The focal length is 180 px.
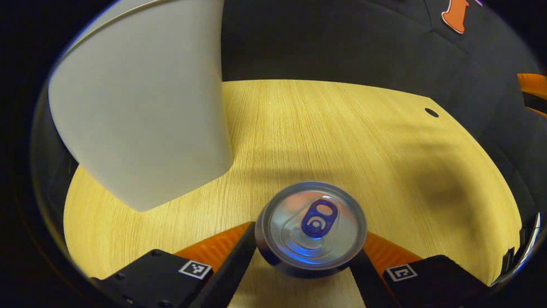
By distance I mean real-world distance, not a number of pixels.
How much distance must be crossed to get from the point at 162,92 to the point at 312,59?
40.1 centimetres

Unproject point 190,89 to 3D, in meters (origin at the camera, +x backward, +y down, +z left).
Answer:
(-0.136, -0.063, 0.075)

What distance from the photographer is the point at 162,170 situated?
17.4cm

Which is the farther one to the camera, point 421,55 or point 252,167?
point 421,55

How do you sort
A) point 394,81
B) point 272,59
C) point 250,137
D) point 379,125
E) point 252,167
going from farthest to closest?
1. point 394,81
2. point 272,59
3. point 379,125
4. point 250,137
5. point 252,167

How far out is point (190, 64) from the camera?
119mm

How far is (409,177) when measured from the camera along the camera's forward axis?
23.5cm

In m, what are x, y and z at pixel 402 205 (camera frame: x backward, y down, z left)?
(-0.197, 0.086, -0.182)

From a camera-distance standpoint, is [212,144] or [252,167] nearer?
[212,144]

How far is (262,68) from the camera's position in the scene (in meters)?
0.420

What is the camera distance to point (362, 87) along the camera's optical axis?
46.3 cm

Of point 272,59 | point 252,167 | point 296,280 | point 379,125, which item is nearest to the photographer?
point 296,280

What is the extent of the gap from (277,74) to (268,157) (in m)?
0.307

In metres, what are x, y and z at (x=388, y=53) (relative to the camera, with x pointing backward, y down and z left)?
(-0.347, -0.328, -0.307)

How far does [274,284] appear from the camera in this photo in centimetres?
13.5

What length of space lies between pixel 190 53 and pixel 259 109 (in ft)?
0.829

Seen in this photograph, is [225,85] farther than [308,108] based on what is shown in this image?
Yes

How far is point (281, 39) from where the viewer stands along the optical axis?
0.341 meters

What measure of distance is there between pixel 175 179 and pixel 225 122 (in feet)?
0.328

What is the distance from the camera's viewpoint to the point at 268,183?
233mm

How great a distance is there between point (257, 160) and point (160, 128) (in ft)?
0.498

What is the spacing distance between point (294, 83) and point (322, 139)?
247mm

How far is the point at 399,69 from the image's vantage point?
39.2 centimetres
